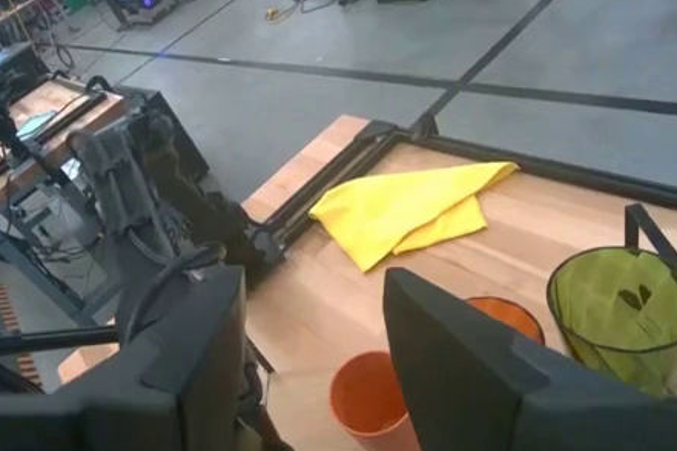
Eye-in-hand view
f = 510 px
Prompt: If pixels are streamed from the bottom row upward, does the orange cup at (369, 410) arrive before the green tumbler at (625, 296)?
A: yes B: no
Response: A

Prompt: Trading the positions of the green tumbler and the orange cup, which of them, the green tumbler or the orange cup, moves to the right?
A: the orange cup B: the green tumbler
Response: A

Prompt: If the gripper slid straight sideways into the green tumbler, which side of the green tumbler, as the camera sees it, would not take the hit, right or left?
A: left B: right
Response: B

